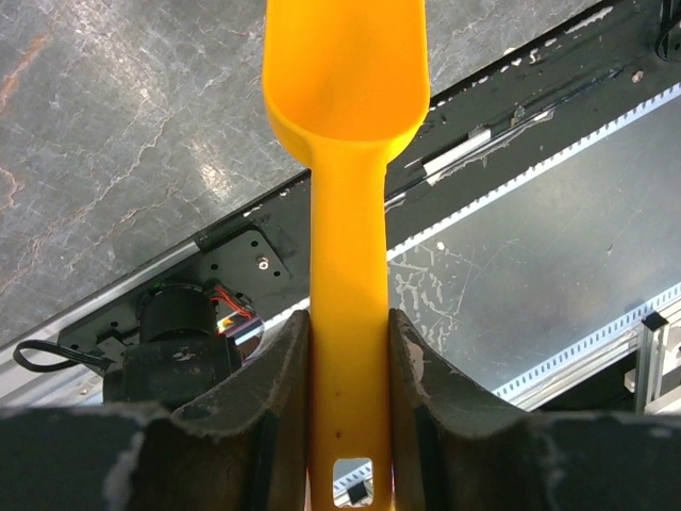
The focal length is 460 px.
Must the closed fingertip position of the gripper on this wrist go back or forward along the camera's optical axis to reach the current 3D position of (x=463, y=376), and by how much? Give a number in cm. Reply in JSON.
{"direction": "back", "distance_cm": 6.0}

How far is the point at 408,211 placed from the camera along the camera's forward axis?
43.9 cm

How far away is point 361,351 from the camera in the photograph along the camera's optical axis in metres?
0.12

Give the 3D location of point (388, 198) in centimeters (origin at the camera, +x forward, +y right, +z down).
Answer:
(42.4, 4.5, -5.2)

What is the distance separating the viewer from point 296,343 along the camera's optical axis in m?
0.11

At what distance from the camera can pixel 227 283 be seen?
1.379 ft

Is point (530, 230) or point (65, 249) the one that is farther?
point (530, 230)

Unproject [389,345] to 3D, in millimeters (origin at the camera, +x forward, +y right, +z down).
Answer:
(119, 13, 23)

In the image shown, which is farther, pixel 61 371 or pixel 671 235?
pixel 671 235

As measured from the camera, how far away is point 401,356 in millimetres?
100

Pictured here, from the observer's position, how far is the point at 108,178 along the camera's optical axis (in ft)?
1.12

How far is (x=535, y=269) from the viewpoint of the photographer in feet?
1.80

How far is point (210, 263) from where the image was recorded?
403 millimetres

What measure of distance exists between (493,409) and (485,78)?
376mm

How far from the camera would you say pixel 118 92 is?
0.31 meters

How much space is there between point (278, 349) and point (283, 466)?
3.4cm

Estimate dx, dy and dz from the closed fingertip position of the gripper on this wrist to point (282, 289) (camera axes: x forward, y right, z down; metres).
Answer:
(0.297, -0.059, 0.013)

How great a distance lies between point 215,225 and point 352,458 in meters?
0.31

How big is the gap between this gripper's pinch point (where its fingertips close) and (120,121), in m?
0.26

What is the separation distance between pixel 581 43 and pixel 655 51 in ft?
0.27

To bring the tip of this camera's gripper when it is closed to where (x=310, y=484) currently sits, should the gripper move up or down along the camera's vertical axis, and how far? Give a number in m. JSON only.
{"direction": "down", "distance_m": 0.037}

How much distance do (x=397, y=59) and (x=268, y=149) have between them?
22.0 cm

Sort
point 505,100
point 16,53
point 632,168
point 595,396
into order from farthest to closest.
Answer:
point 595,396 > point 632,168 > point 505,100 > point 16,53

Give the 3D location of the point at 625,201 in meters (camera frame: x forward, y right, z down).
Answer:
(0.533, 0.339, -0.064)

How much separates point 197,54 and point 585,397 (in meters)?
0.83

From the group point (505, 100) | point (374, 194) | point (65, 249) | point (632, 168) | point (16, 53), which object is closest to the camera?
point (374, 194)

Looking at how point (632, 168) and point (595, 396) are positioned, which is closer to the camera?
point (632, 168)
